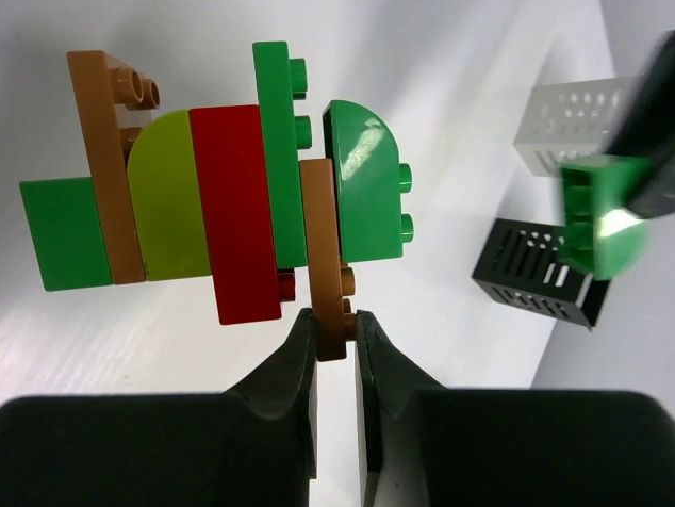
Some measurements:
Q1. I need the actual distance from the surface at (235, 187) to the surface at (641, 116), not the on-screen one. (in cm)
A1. Approximately 17.6 cm.

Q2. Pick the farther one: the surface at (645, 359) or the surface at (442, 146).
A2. The surface at (645, 359).

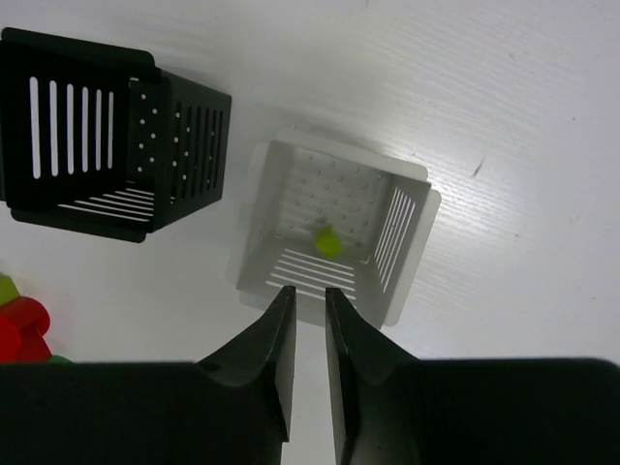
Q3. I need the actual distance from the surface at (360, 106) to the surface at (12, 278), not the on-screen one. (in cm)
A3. Approximately 31.3 cm.

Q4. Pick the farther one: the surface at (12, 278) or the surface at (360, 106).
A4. The surface at (12, 278).

